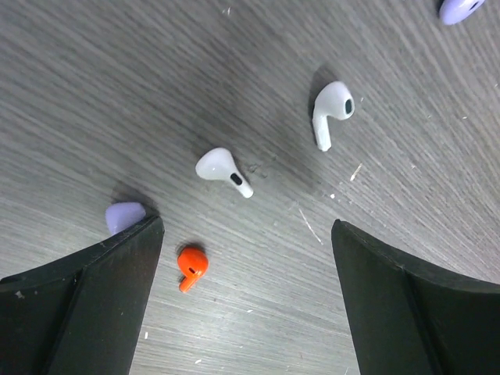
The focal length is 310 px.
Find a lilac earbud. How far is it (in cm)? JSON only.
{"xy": [122, 215], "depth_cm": 13.2}
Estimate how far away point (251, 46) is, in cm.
11.4
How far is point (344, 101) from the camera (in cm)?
11.9
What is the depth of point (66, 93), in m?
0.108
